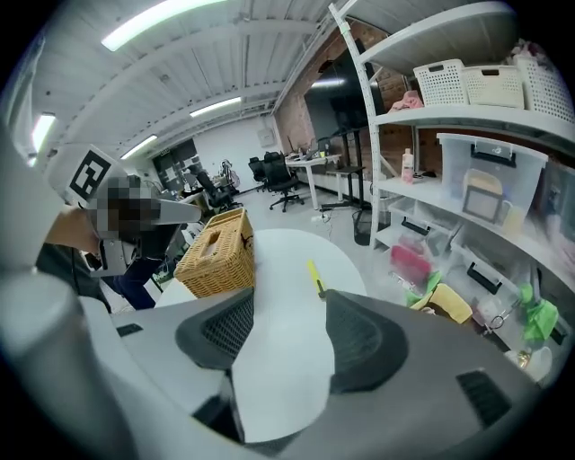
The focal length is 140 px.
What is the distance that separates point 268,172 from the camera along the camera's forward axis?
258.4 cm

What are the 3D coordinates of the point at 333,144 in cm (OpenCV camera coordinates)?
(73.7, -139.7, 198.6)

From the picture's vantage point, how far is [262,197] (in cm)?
383.7

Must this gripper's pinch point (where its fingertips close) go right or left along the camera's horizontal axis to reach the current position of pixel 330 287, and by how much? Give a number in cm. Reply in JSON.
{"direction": "right", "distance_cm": 7.8}

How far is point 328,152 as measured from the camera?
2130mm

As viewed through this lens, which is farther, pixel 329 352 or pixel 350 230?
pixel 350 230

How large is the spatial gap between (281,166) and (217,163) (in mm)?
3526

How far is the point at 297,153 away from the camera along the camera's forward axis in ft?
10.074

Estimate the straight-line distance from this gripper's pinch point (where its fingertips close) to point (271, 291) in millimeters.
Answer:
158

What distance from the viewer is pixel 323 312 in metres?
0.188

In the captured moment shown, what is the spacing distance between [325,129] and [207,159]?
4906 mm

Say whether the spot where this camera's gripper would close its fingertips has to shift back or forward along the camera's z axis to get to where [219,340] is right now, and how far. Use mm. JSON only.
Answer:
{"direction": "back", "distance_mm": 48}

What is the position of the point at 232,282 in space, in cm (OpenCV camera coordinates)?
(-10.2, 9.7, 22.4)

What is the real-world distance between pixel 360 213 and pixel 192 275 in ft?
5.653

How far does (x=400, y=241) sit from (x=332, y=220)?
102.0 cm

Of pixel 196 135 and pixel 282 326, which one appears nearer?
pixel 282 326

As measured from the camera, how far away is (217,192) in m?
2.395

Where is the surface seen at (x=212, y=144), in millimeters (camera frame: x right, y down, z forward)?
(-2884, -3176, 4247)

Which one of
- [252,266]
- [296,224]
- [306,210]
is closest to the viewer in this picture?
[252,266]

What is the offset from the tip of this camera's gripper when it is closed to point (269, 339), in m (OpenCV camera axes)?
(-0.022, 0.112, 0.063)

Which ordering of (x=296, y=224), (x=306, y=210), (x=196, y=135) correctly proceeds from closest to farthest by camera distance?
(x=296, y=224)
(x=306, y=210)
(x=196, y=135)

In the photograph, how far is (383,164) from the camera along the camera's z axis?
133.7cm

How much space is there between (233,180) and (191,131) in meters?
2.905

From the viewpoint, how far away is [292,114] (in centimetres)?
294.6

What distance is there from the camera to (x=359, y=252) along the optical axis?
1.163m

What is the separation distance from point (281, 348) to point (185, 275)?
0.196 meters
